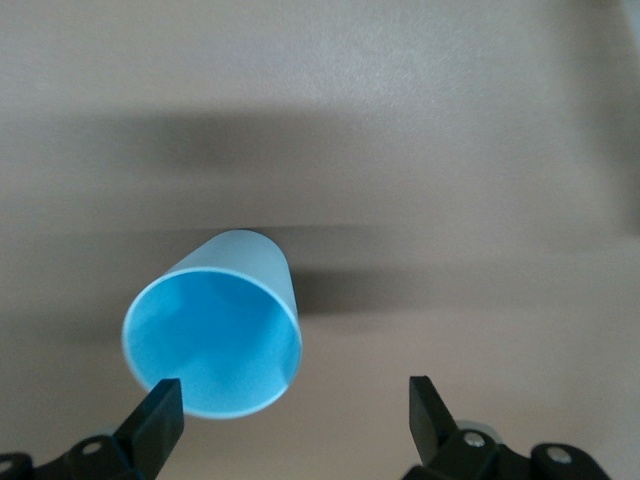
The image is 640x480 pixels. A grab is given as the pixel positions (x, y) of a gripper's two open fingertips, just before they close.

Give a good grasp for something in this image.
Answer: [[133, 281], [309, 343]]

